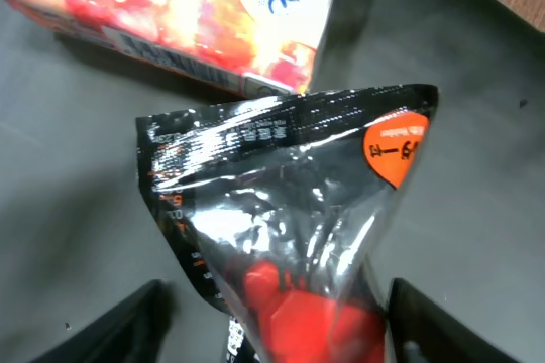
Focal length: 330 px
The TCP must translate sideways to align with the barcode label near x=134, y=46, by 0.03 m left.
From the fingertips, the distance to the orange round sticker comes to 0.06 m.
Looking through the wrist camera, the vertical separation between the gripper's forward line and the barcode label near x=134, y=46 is 0.07 m up.
